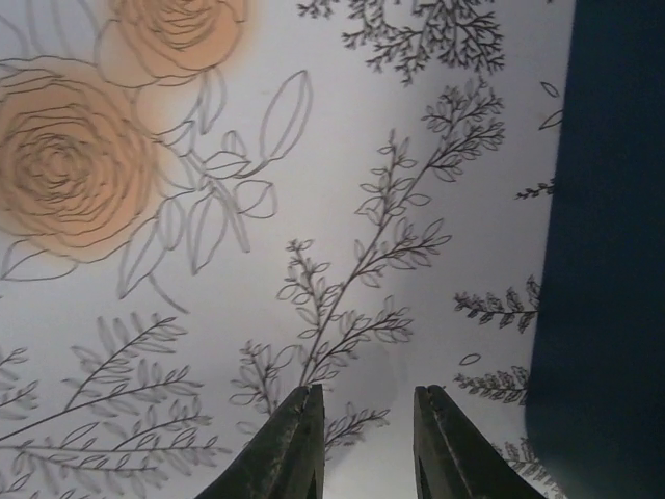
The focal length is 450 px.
Compute the depth of the point at <616, 82> in camera coordinates.
(A) 3 in (B) 7 in (C) 5 in
=> A
How far off is the point at <576, 102> from whoever took this picture? Roughly is fine.
=> 4 in.
What's the camera depth reading for the point at <586, 265>?
(A) 16 in (B) 3 in (C) 7 in
=> B
